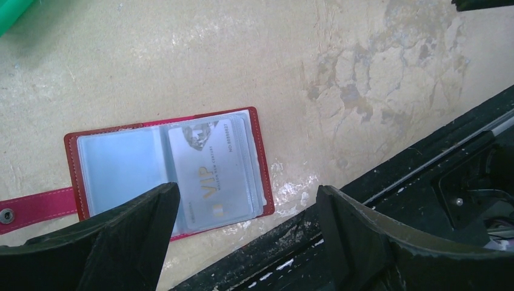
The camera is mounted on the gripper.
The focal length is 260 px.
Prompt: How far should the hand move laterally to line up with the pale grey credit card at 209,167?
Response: 3.6 centimeters to the left, approximately.

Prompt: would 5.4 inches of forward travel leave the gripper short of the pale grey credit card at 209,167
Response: no

